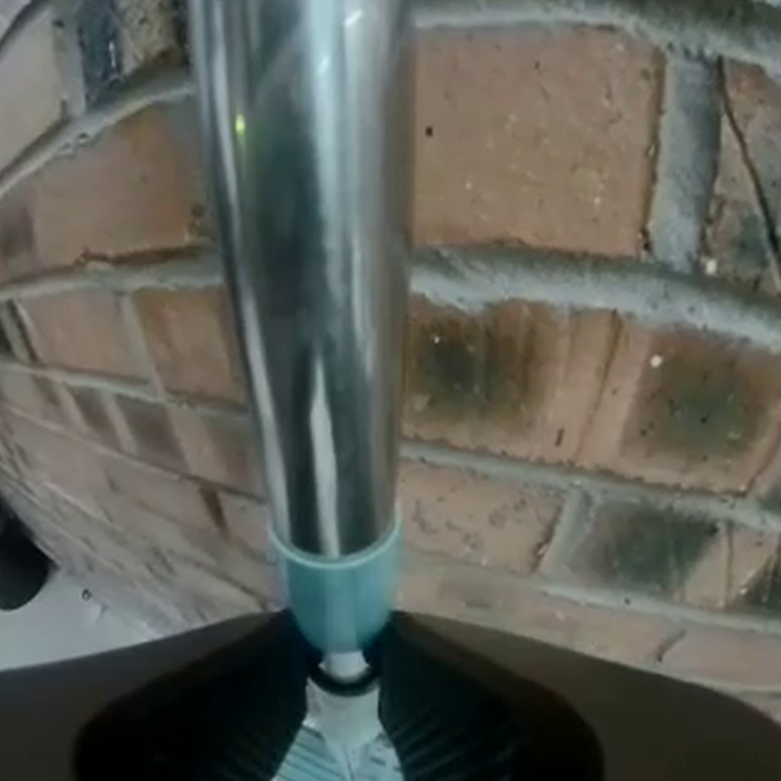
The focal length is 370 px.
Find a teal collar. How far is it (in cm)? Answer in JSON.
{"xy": [334, 588], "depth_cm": 8.1}
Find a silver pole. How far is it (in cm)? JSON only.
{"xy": [297, 356], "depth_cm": 5.8}
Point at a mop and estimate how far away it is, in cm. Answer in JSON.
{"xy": [297, 105], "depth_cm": 4.0}
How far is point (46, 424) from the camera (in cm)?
28.7
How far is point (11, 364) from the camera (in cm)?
25.4
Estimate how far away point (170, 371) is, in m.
0.16
